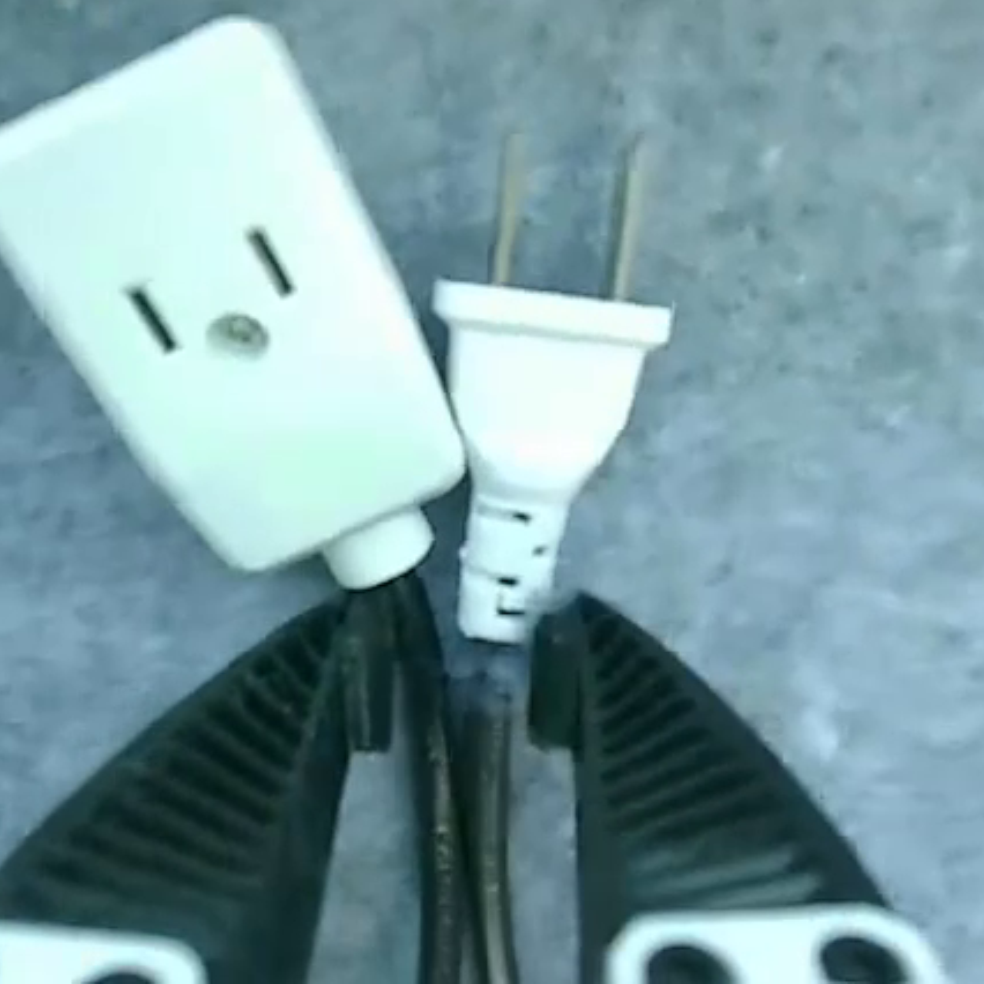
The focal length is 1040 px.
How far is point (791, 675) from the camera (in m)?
0.120
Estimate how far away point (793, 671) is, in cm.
12.0
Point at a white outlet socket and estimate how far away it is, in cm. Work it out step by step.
Position in the image: (209, 292)
Edge pixels: (84, 378), (377, 235)
Size in pixels = √((377 - 84)² + (378 - 235)²) = 326 px
Actual size ≈ 3.2 cm
Distance from the camera = focal length × actual size / size in pixels = 1040 × 3.2 / 326 = 10.2 cm
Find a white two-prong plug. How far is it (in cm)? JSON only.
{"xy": [548, 386], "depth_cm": 10.5}
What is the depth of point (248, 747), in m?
0.096
